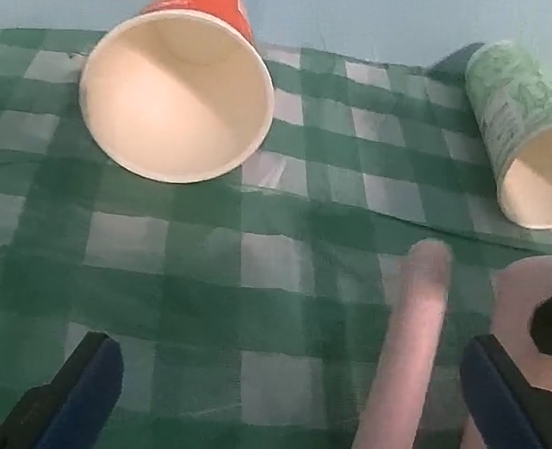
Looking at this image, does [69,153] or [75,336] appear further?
[69,153]

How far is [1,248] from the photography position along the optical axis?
19.1 centimetres

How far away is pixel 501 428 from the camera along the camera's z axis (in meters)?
0.085

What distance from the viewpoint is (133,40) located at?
0.195 m

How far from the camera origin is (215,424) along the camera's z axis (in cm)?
17.3

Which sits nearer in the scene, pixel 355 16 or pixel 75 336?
pixel 75 336

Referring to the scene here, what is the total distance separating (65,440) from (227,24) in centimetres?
18.4

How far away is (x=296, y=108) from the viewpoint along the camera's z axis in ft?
0.976

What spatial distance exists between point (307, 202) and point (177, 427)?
5.24 inches

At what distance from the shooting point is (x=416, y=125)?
321 millimetres

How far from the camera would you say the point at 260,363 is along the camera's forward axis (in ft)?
0.634

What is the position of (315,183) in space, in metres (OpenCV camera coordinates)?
(0.022, -0.022, 0.264)

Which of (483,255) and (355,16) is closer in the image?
(483,255)

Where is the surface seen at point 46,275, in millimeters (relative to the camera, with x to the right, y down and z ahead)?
(-98, 23, 190)

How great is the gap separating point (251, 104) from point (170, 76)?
5.1cm

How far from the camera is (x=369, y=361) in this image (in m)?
0.206

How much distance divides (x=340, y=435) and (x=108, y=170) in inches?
6.48

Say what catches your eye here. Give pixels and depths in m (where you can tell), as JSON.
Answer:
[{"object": "green paper cup", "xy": [541, 139]}, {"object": "red paper cup", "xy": [182, 95], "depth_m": 0.243}, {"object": "handle", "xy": [399, 376], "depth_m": 0.155}]
